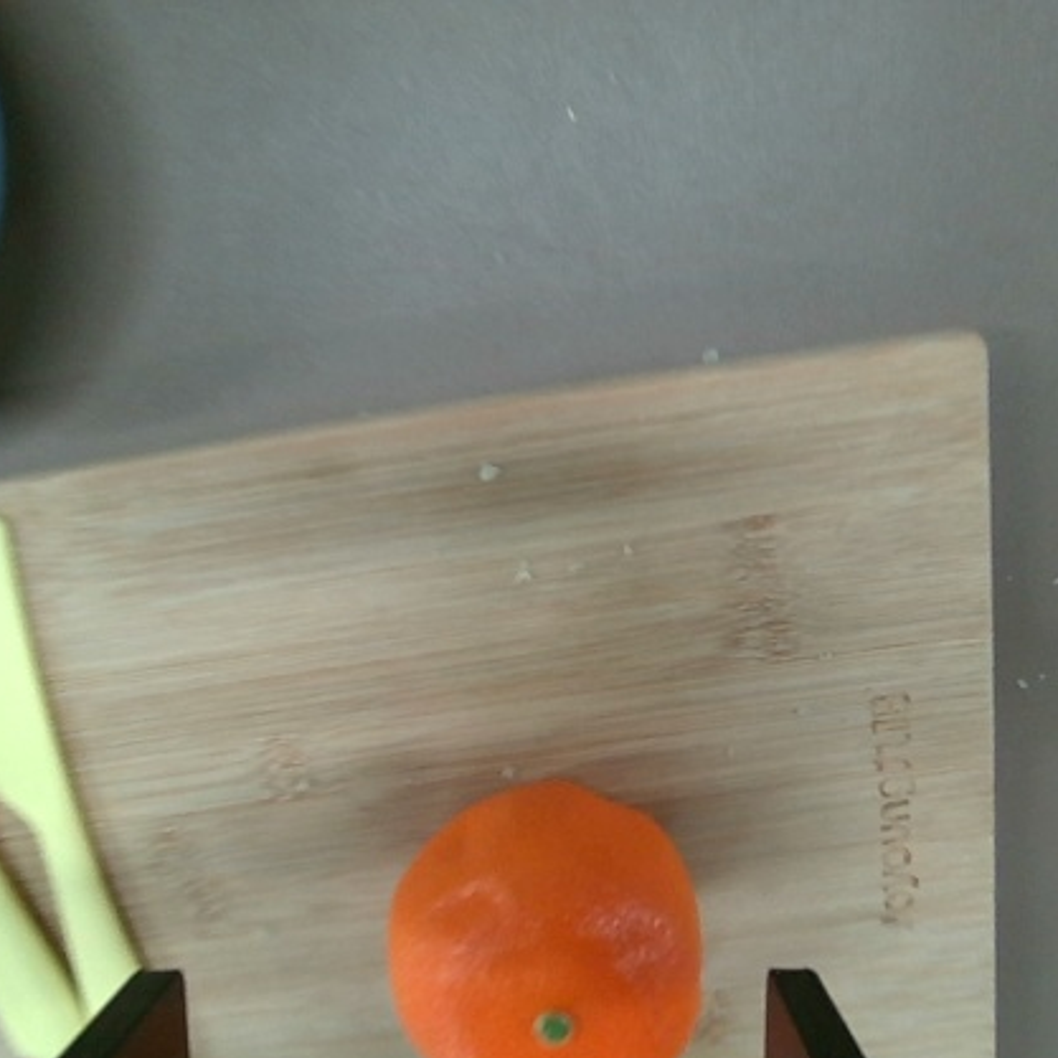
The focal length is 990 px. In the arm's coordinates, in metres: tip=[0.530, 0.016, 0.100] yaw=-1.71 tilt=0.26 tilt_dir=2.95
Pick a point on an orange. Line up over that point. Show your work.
Orange: pixel (544, 945)
Going straight down, the gripper lands at: (498, 800)
Gap right in the image ≈ 0.010 m
Gap up in the image ≈ -0.017 m
Image right, in the arm's axes = (cos(yaw), sin(yaw)) = (cos(-1.71), sin(-1.71)) = (-0.139, -0.990)
Image up, in the arm's axes = (-sin(yaw), cos(yaw)) = (0.990, -0.139)
Move = gap right × image right + gap up × image up = 0.010 × (-0.139, -0.990) + (-0.017) × (0.990, -0.139) = (-0.018, -0.008) m
Target = tip + move = (0.530, 0.016) + (-0.018, -0.008) = (0.512, 0.008) m
Length of the move = √((-0.018)² + (-0.008)²) = 0.01970 m
Already lined up (within 0.02 m)? 0.01970 < 0.02, so yes
